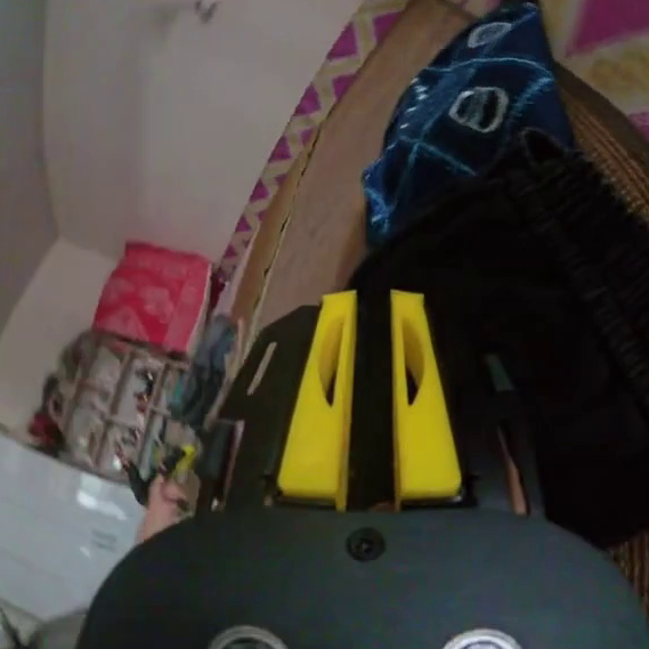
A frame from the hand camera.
Looking through the camera, the spot at (170, 259) is about 379 cm away.
Of the spot at (408, 74) and the spot at (404, 144), the lower depth value goes to the spot at (404, 144).
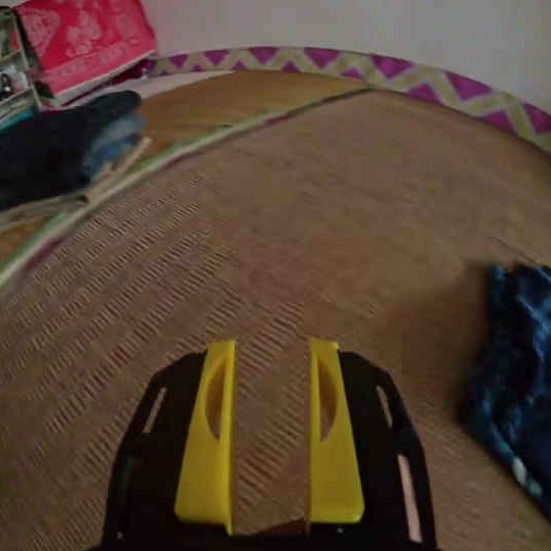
Looking through the camera, the spot at (270, 517) is about 21 cm away.
Of the spot at (385, 283) and the spot at (99, 483), the lower depth value goes to the spot at (99, 483).
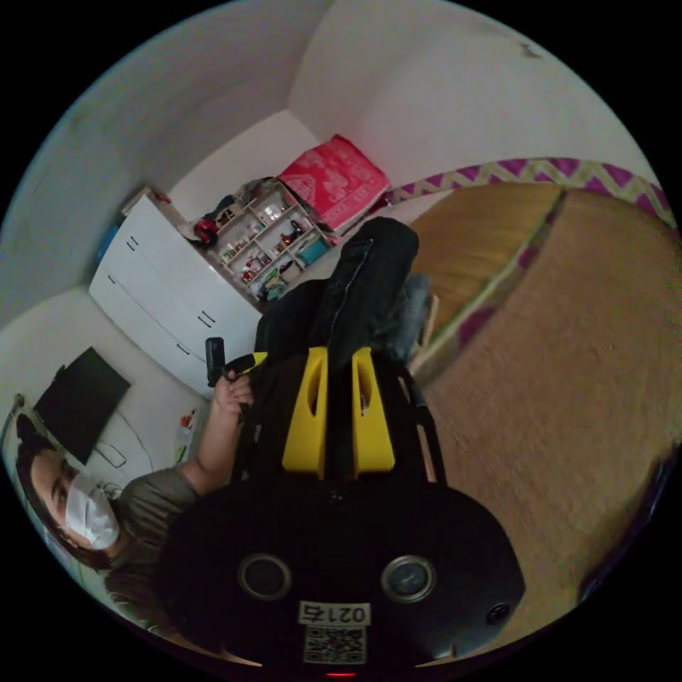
Looking through the camera, the spot at (327, 200) is about 252 cm away.
Of the spot at (462, 483) and the spot at (182, 308), the lower depth value goes to the spot at (462, 483).
